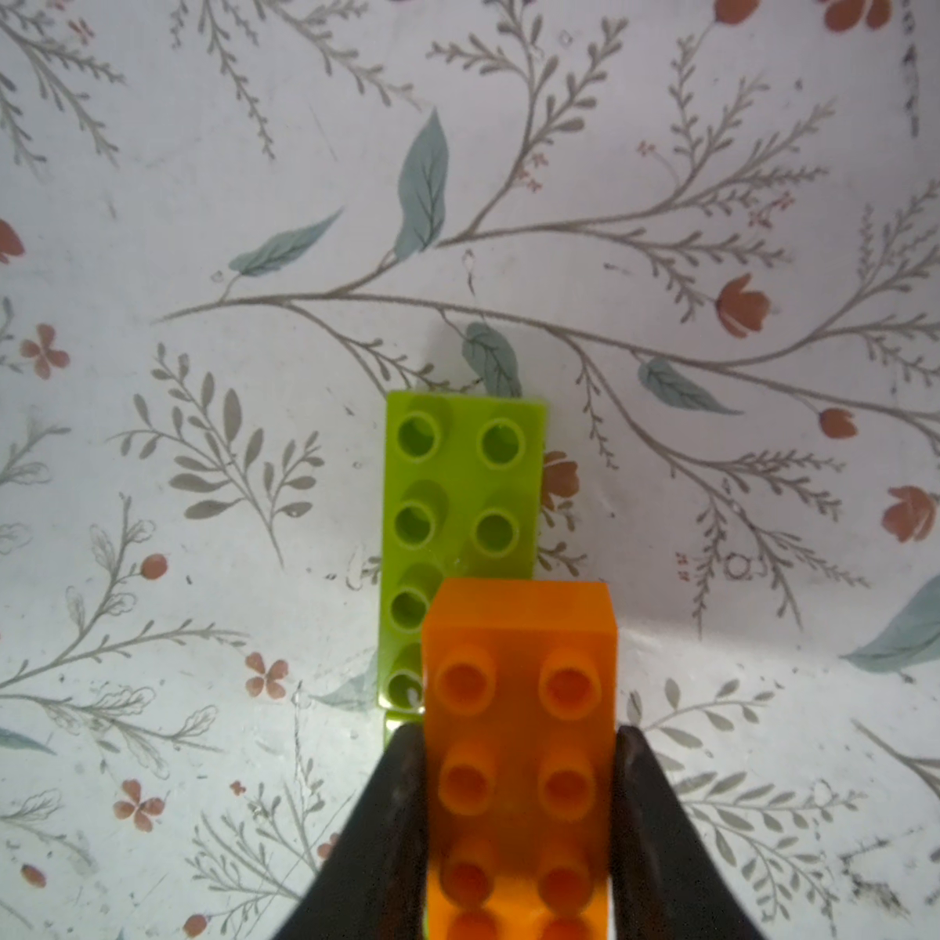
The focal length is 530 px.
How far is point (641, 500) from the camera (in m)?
0.121
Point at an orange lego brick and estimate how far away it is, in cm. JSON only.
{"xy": [518, 733], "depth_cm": 8.3}
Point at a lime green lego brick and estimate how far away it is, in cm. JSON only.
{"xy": [461, 504], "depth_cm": 10.2}
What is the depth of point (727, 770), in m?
0.128
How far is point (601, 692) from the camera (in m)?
0.083
